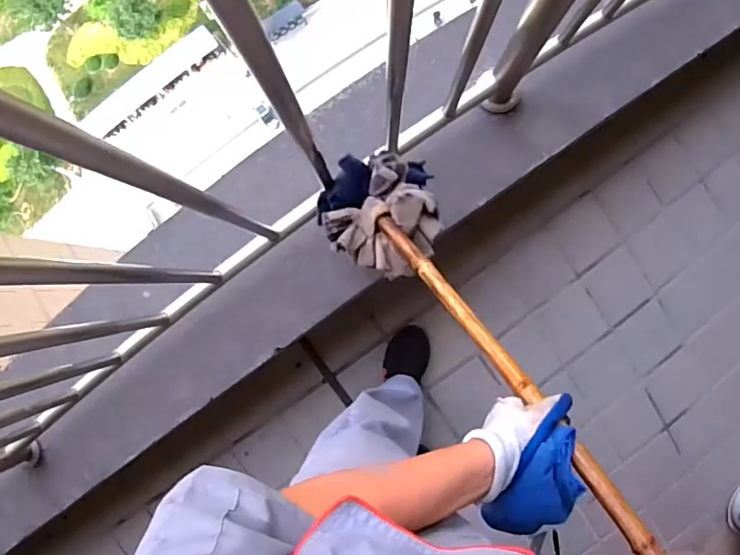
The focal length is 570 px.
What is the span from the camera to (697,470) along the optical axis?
1.260m

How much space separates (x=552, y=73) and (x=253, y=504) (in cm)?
95.8

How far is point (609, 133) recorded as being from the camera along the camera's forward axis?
125.6 cm

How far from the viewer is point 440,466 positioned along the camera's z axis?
0.458m

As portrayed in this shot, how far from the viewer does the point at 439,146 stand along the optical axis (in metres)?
0.997

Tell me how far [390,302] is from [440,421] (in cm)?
30.2

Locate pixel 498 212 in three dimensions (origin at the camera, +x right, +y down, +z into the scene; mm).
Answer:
(306, -157, 1325)

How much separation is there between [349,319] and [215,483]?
0.962 metres

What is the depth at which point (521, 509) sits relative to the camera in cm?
49.1

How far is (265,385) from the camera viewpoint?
1308mm

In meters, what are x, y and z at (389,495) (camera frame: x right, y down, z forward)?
(0.015, 0.167, 0.411)

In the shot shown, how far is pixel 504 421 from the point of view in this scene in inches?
19.77

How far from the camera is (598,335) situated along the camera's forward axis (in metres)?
1.284

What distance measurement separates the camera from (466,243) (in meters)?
1.357

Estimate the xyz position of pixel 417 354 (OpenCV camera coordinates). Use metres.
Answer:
(0.109, 0.176, 1.290)
